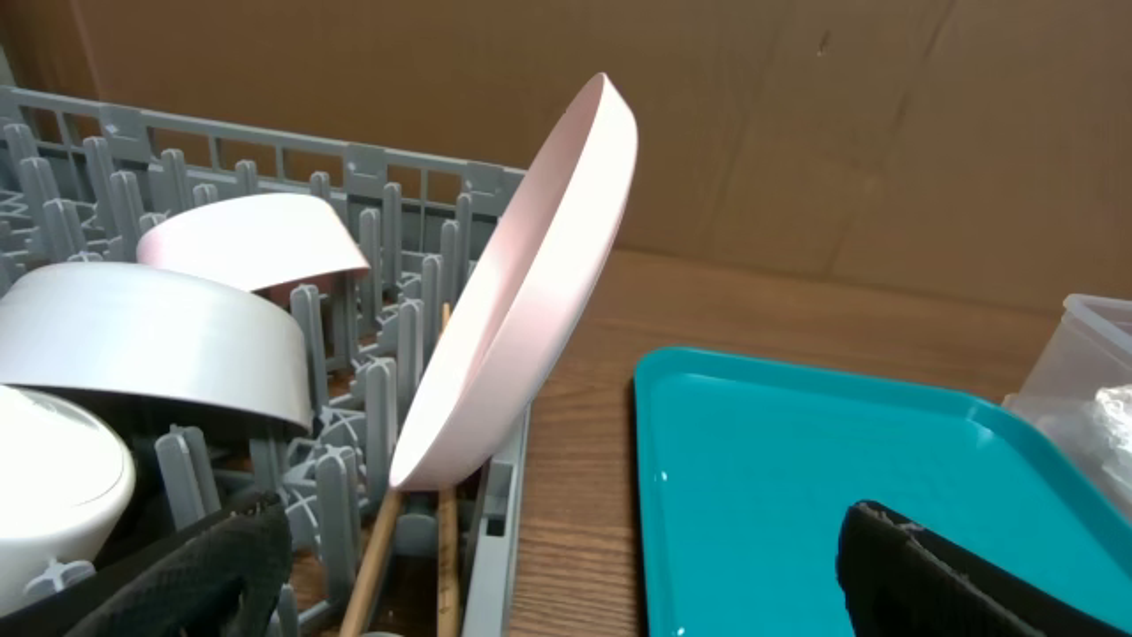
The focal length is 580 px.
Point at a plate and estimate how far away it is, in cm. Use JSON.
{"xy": [522, 292], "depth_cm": 15.4}
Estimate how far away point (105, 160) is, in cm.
41.8
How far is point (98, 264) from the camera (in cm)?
19.3
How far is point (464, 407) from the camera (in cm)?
16.4
